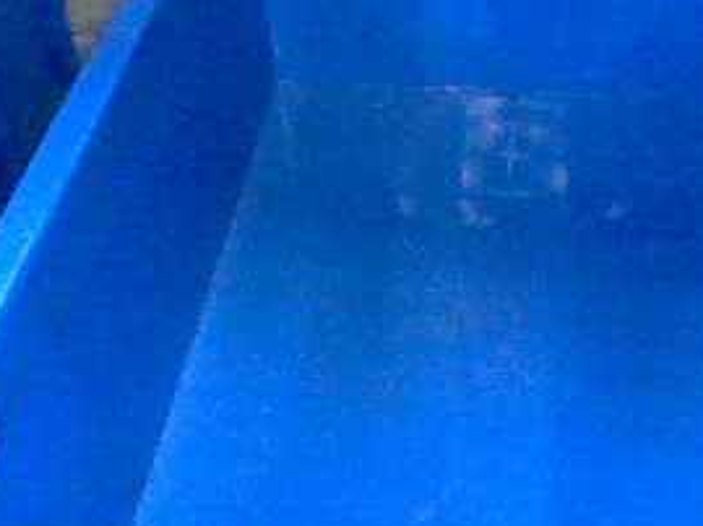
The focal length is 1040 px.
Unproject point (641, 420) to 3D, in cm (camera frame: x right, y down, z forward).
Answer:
(13.5, 7.3, 49.8)

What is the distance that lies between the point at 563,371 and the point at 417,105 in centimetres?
23.0

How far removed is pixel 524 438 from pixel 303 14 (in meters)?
0.32

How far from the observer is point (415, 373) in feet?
1.71

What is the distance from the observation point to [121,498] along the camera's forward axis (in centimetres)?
45.0

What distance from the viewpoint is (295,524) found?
1.511 feet

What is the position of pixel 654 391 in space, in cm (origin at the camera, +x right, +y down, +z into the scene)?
(14.5, 6.1, 51.1)

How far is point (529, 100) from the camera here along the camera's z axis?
2.228ft

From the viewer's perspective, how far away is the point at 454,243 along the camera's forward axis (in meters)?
0.59

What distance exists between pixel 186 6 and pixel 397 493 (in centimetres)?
26.2

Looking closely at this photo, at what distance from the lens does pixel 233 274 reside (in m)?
0.57

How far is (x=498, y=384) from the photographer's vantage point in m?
0.52

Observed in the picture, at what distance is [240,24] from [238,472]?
0.28 metres

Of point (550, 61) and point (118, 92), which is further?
point (550, 61)

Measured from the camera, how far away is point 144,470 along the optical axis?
1.551ft

